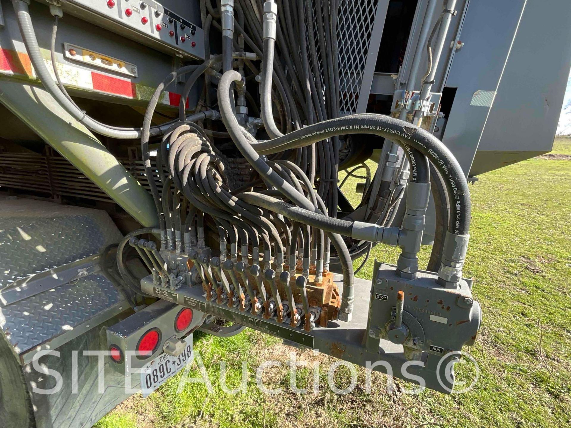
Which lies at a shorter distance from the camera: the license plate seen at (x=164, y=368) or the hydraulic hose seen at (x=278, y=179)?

The hydraulic hose is in front.

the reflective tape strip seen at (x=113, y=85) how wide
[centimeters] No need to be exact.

Somewhere near 5 centimeters.

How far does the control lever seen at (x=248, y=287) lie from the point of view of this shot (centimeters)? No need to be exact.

Close to 101 centimeters.

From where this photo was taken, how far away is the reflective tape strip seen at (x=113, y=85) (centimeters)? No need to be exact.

I'd say 108 centimeters.

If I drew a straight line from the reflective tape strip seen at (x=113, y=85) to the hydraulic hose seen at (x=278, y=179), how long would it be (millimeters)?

The distance is about 636 millimeters.

